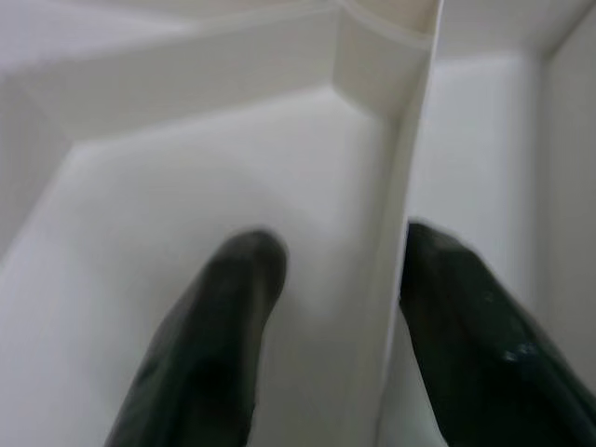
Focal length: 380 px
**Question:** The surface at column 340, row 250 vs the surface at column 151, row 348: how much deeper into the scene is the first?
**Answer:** About 51 millimeters

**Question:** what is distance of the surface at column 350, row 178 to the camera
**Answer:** About 129 millimeters

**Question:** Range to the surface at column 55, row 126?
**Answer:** About 137 millimeters

